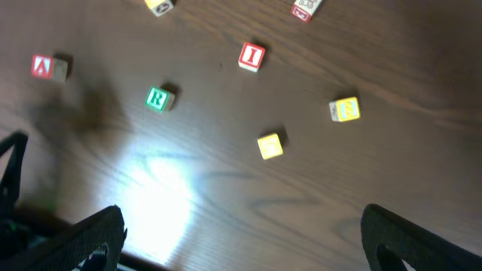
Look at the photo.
Input: To slide the red-and-white block located at (251, 56) away from the cube located at (160, 101), which way should I push it, left or right, from the camera's view?
Output: right
Input: After img = np.fliplr(img), which side of the red-and-white block located at (251, 56) is the cube located at (160, 101) on, left or right?
Output: right
